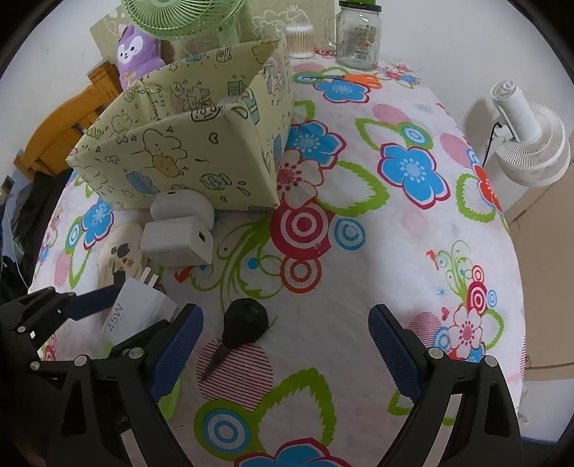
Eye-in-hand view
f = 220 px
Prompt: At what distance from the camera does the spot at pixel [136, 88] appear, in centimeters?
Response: 17.5 cm

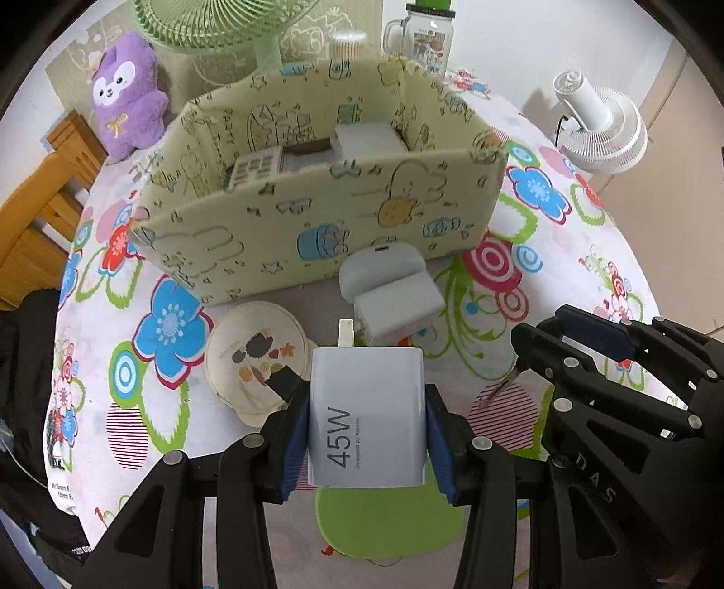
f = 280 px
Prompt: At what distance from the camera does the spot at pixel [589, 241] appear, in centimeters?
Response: 21.5 cm

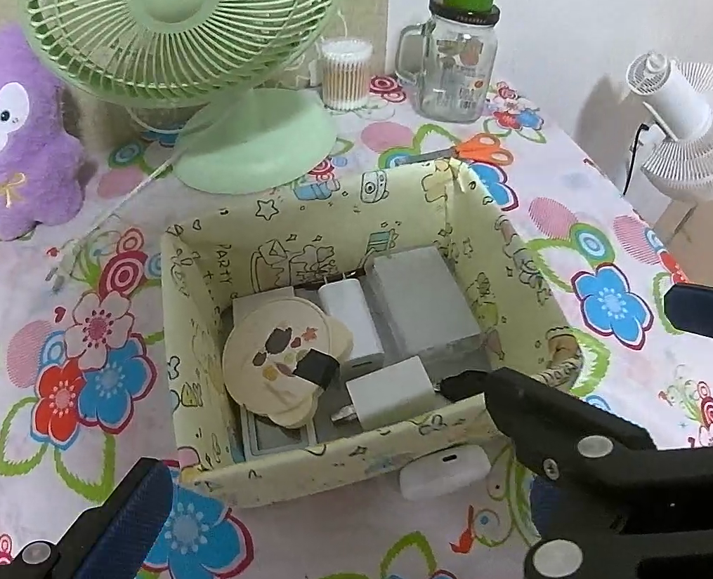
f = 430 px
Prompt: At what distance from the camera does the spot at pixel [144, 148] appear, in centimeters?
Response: 43.8 cm

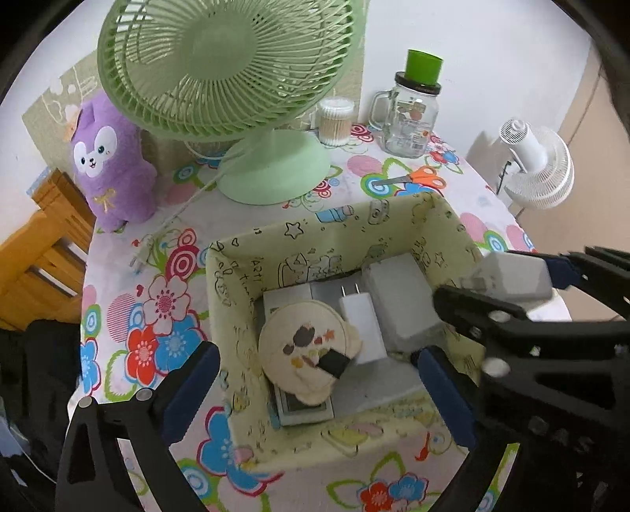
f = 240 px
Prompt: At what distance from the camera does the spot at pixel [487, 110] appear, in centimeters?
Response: 44.7 cm

